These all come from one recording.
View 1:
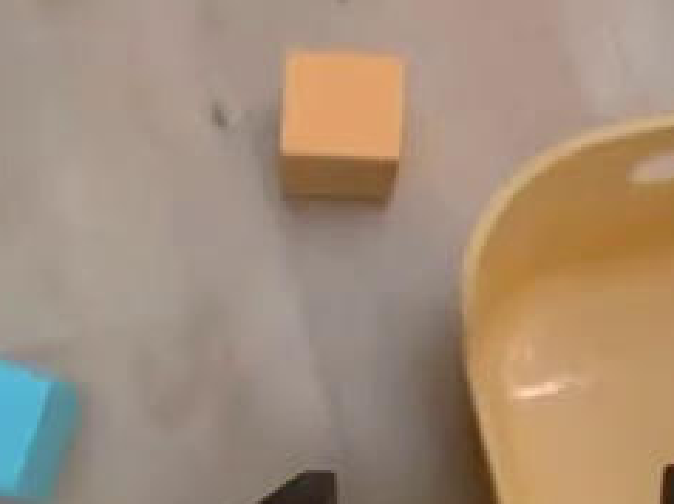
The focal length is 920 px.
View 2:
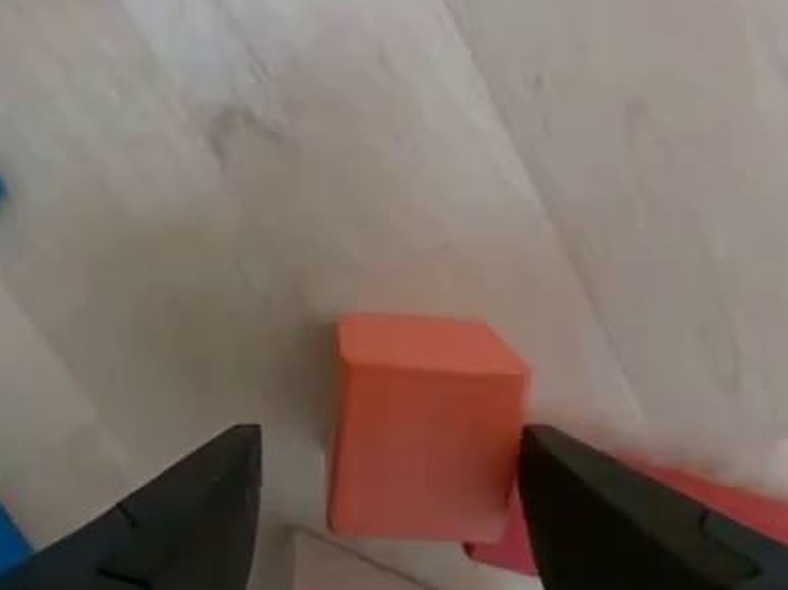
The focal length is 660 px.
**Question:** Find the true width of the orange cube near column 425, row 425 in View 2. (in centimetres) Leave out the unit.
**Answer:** 2.9

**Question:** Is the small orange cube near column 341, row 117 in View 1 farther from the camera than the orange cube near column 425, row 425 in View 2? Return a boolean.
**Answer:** True

